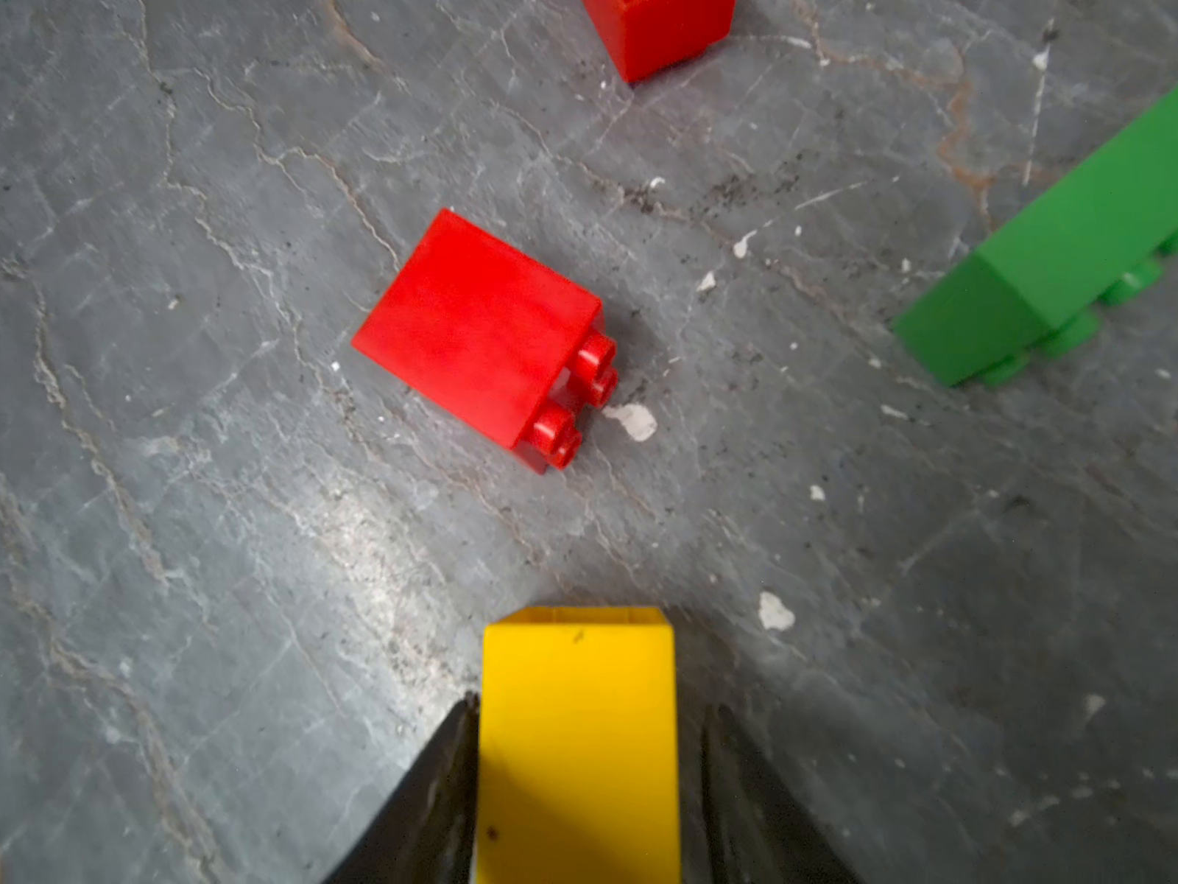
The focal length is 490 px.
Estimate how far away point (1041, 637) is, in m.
0.104
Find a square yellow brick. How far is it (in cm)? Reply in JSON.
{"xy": [576, 799], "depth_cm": 7.7}
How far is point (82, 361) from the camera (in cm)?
13.5
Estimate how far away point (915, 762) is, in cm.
10.2
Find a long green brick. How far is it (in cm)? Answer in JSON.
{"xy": [1146, 197], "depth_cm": 9.0}
